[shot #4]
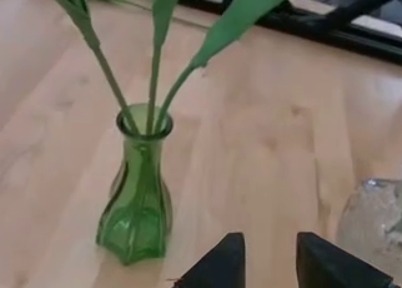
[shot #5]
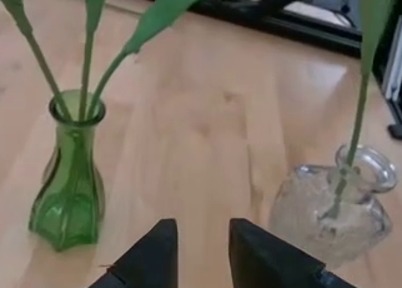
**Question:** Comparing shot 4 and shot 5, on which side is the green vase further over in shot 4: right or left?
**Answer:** Right

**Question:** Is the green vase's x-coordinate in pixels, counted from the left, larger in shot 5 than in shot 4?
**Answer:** No

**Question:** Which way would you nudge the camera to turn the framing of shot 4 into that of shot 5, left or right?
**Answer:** Right

